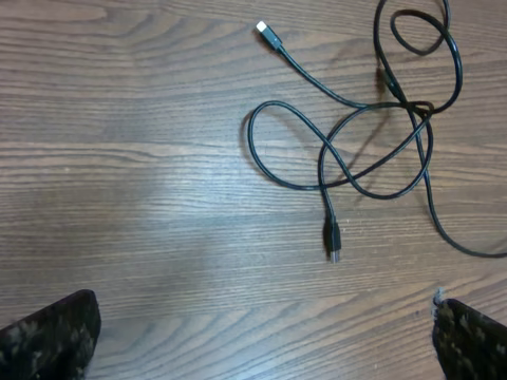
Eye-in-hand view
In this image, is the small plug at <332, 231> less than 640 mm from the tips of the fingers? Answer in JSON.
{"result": true}
